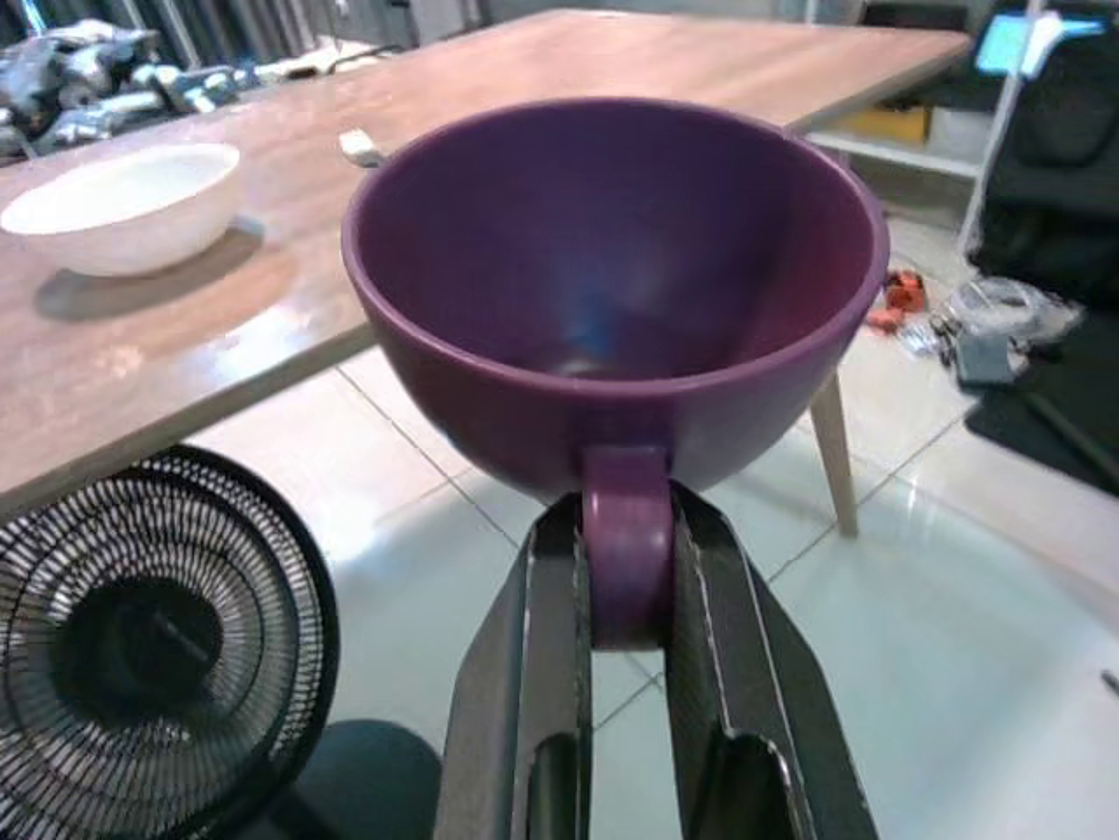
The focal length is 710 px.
Toward the purple cup, the handle must move in the image in this vertical direction: up.
the purple cup is the destination; in depth from the camera, the handle goes farther
